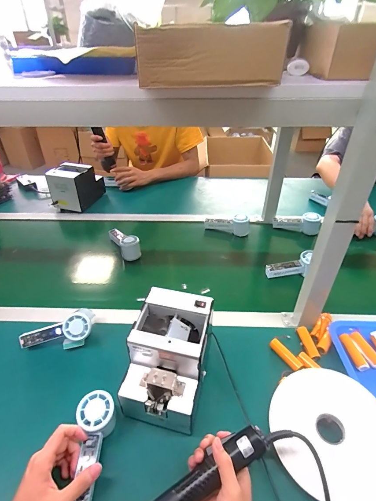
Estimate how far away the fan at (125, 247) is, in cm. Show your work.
Edge pixels: (115, 228), (135, 261)
Real size ≈ 12.0 cm
Size in pixels = √((135 - 115)² + (261 - 228)²) = 39 px
Focal length ≈ 280 px
Distance = focal length · real size / size in pixels = 280 · 12.0 / 39 = 86.2 cm
